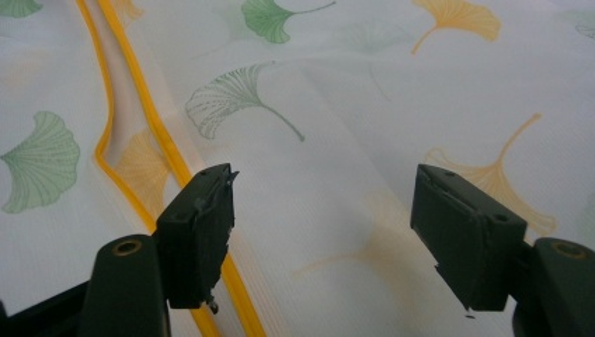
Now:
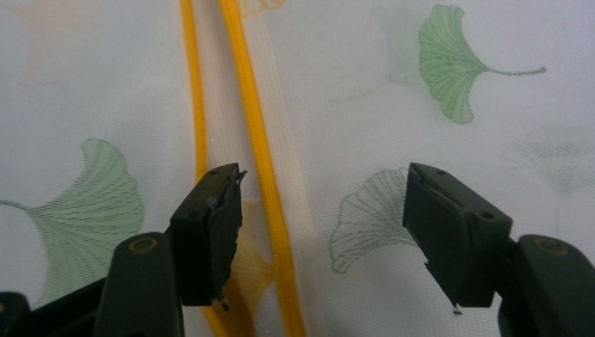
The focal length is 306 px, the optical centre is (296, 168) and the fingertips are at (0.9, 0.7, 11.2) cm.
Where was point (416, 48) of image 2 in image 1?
[242, 17]
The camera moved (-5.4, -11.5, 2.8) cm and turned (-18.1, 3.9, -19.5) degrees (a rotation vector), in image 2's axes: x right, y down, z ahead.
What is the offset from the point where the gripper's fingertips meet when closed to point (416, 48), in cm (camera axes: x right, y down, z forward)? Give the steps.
Match in image 1: (242, 17)
Lens distortion: small
Corrected for the turn = (242, 17) rotated by (18.1, -3.9, 19.5) degrees = (291, -150)
Parallax in y = -150 − 48 = -198 px
Pixels from centre = -150 − 168 = -318 px
Depth = (focal length × move down − pixels from centre × move ahead) / parallax = (306 × (-11.5) − (-318) × 2.8) / (-198) = (-3519 − (-890.4)) / (-198) = -2628.6 / (-198) = 13.3 cm
Right of the camera = (x − centre x) × depth / focal length = (416 − 296) × 13.3 / 306 = 5.2 cm
Down from the camera = (y − centre y) × depth / focal length = (48 − 168) × 13.3 / 306 = -5.2 cm
Offset = (right, down, depth) − fingertips = (5.2, -5.2, 13.3) − (0.9, 0.7, 11.2) = (4.3, -5.9, 2.1) cm
Would the fingertips close on that exact spot? no
